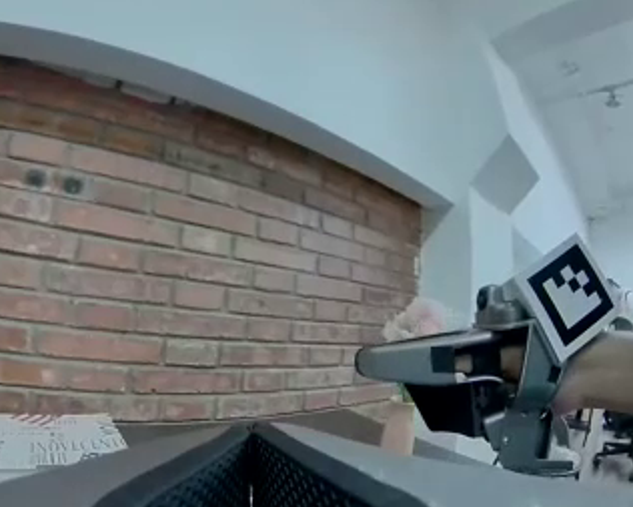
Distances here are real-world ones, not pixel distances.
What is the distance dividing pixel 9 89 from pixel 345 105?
742 millimetres

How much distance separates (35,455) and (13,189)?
0.449 meters

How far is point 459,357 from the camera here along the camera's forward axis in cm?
20.4

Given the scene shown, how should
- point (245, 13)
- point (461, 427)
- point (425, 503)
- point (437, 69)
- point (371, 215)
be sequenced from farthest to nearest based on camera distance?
point (437, 69)
point (371, 215)
point (245, 13)
point (461, 427)
point (425, 503)

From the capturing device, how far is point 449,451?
0.552 m

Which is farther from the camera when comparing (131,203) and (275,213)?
(275,213)

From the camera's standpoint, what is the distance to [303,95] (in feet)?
2.100

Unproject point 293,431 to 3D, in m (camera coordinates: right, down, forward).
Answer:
(-0.006, 0.064, 0.098)

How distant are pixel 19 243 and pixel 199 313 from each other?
0.372 metres

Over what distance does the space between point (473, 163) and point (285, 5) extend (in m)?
0.747

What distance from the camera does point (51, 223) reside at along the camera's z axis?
0.410 metres

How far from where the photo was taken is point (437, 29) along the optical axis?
125.0cm

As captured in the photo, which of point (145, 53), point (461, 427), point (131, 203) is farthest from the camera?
point (131, 203)

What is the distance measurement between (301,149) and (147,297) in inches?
21.44

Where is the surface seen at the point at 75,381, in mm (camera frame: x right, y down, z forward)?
(-422, 230, 403)

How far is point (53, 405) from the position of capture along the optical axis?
0.370m

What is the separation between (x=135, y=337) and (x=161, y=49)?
542 millimetres

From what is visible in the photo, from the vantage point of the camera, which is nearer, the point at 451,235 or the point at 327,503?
the point at 327,503

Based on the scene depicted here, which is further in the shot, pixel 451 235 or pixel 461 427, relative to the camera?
pixel 451 235

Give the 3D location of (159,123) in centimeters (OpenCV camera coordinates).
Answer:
(-32.1, -28.4, 56.1)

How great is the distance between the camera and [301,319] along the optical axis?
29.19 inches

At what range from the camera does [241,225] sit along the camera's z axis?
2.175 feet

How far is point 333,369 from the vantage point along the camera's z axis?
795mm
